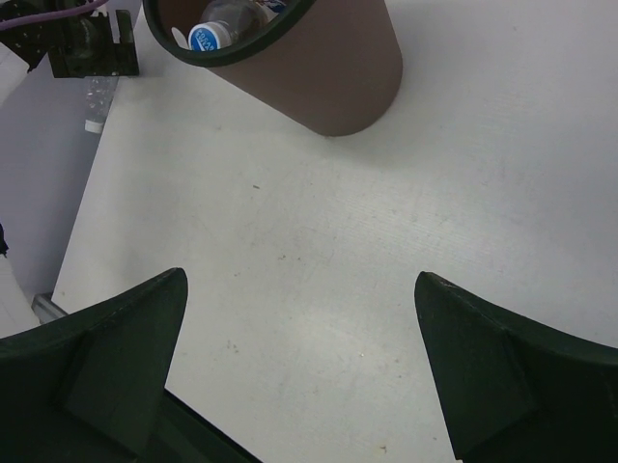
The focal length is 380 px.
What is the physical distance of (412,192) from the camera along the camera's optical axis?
453mm

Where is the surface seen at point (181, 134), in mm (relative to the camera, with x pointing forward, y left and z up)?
(637, 212, 161)

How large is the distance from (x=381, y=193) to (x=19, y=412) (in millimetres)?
437

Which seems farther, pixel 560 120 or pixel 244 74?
pixel 560 120

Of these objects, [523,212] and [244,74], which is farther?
[523,212]

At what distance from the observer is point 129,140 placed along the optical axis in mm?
695

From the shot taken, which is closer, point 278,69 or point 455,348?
point 455,348

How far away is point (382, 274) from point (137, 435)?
1.244 ft

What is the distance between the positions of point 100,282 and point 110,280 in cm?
2.6

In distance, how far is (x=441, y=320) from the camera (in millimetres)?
120

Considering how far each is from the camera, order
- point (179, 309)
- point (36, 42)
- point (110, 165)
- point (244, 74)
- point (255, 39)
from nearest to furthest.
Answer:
point (179, 309) < point (255, 39) < point (244, 74) < point (36, 42) < point (110, 165)

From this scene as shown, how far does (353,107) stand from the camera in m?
0.43

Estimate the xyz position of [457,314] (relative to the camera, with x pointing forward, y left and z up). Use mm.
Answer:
(107, -43, -24)

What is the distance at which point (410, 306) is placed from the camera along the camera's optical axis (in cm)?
44.0

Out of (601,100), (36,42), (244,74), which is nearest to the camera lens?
(244,74)

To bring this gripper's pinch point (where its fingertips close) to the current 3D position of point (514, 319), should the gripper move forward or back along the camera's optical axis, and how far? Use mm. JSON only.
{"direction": "back", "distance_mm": 57}

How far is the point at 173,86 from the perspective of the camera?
658mm

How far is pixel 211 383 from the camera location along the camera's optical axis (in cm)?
55.7

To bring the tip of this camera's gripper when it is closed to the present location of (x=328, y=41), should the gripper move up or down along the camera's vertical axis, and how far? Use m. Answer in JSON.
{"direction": "up", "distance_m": 0.175}

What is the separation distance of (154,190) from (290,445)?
45.2 centimetres

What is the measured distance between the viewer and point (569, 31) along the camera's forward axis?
396 mm

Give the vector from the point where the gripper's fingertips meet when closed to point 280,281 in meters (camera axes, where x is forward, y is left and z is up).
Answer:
(0.373, 0.033, -0.051)

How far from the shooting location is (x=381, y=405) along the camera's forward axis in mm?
443

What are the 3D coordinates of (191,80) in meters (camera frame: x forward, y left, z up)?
(0.640, 0.195, 0.254)

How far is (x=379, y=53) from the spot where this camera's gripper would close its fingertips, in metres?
0.32

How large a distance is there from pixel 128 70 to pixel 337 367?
578 millimetres

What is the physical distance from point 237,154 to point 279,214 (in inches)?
4.88
